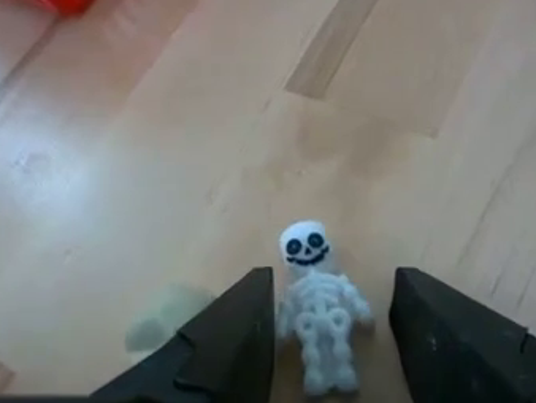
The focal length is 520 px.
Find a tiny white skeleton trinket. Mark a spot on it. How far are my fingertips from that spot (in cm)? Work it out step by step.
Where the fingertips would meet: pixel (339, 291), depth ~ 11.0 cm
Tiny white skeleton trinket: pixel (319, 319), depth ~ 9.8 cm
Forward = object depth - fingertip depth = 9.8 - 11.0 = -1.2 cm
Right of the fingertips ~ -0.5 cm
Down from the fingertips ~ 0.3 cm
Straight-line distance = sqrt(forward**2 + right**2 + down**2) = sqrt((-1.2)**2 + (-0.5)**2 + 0.3**2) = 1.3 cm
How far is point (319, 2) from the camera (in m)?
0.132
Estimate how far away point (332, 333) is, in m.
0.096
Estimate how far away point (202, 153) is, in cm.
12.2
